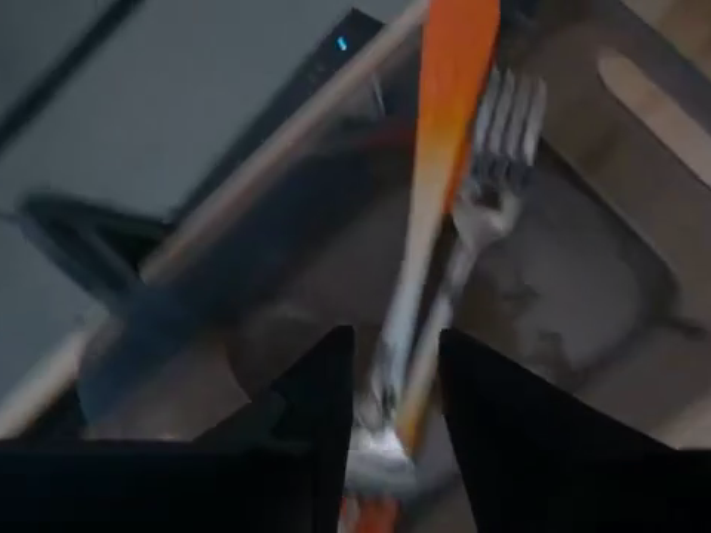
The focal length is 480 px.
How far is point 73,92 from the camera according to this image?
4.133 feet

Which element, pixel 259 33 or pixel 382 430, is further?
pixel 259 33

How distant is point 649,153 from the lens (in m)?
0.197

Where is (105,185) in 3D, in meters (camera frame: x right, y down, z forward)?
(-0.633, -0.204, 1.219)

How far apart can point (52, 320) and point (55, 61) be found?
0.686 metres

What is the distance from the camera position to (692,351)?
18.7 cm

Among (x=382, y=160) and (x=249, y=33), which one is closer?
(x=382, y=160)

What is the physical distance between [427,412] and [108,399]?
137mm

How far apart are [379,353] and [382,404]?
0.022 m

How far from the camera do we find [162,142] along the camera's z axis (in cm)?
119.5

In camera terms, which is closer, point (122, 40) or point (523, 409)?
point (523, 409)

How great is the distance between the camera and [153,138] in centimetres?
120.1

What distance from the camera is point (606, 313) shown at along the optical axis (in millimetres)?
193

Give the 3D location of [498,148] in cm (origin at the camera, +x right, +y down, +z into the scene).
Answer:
(5.7, -4.7, 19.1)

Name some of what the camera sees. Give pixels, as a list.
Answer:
- orange-handled fork (446, 135)

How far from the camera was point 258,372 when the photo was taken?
219mm

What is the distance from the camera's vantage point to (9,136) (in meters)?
1.292

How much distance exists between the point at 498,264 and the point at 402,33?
0.354 feet
